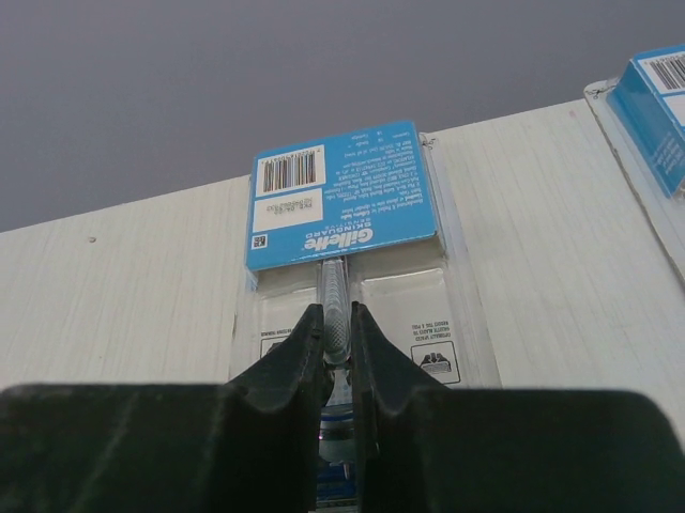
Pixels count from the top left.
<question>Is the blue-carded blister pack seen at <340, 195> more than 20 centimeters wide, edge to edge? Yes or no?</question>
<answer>no</answer>
